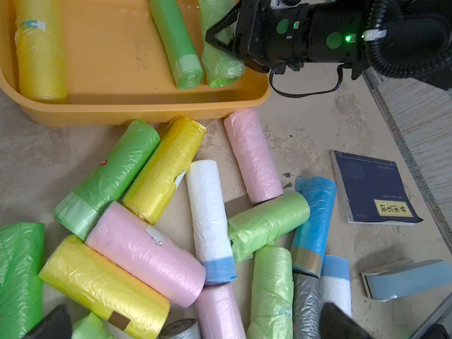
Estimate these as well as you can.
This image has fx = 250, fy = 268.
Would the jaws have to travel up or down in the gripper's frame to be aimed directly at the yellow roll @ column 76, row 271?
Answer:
Down
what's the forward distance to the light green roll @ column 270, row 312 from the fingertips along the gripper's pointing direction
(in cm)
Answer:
13.5cm
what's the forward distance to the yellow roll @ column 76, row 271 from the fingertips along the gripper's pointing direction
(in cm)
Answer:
11.2cm
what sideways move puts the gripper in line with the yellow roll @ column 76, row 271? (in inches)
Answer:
Left 4.5in
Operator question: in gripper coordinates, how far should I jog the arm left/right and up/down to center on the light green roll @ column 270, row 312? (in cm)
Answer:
Right 8.8cm, then down 19.1cm
